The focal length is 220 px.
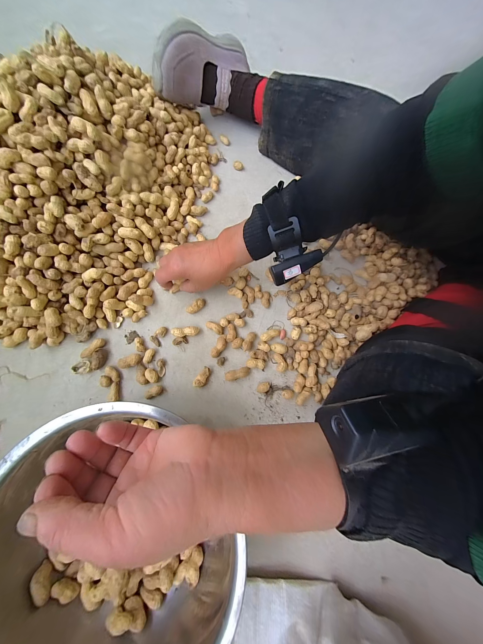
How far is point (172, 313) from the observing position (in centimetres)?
35.4

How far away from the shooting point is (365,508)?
128 mm

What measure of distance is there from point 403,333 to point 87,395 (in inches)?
17.12

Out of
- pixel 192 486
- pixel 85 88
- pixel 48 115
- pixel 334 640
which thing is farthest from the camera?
pixel 85 88

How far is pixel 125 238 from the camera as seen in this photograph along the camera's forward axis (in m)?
0.343

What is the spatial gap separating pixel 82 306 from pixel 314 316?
1.198ft

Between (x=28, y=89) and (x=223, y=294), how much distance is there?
14.63 inches

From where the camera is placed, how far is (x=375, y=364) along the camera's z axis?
0.817 feet

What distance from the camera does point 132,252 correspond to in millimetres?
355

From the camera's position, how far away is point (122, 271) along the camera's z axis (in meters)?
0.340

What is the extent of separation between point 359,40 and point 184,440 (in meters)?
1.136

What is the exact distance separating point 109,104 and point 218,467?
497 millimetres

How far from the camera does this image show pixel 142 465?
15.8 cm

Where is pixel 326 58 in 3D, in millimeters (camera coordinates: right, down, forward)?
(247, -769, 629)

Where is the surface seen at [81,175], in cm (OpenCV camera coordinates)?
(-23.1, -21.2, 31.1)

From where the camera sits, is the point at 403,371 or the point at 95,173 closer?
the point at 403,371

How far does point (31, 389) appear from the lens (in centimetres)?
31.5

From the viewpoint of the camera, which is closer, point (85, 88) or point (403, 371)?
point (403, 371)

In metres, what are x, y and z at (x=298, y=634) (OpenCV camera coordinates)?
(0.065, 0.351, 0.243)

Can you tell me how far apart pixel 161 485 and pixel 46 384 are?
316 millimetres

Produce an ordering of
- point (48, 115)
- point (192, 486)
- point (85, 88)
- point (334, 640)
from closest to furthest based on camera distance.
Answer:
point (192, 486)
point (334, 640)
point (48, 115)
point (85, 88)

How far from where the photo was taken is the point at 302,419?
1.044 ft

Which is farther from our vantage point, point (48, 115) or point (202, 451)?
point (48, 115)
